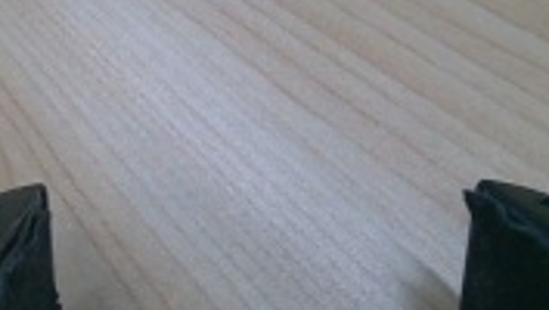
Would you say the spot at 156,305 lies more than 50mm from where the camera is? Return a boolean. true
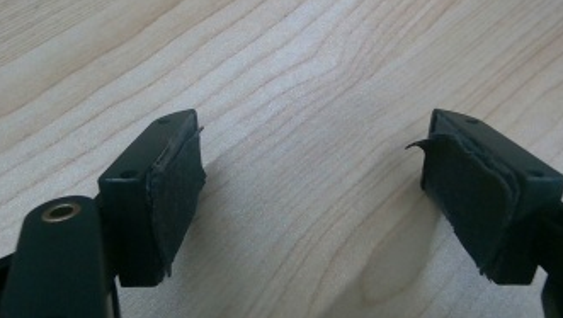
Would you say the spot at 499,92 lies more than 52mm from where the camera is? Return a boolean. true
